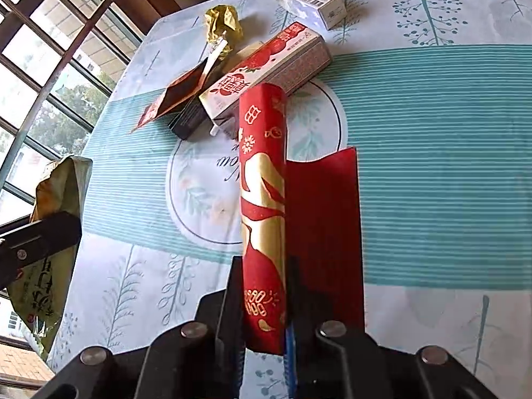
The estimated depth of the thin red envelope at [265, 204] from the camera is 10 cm.
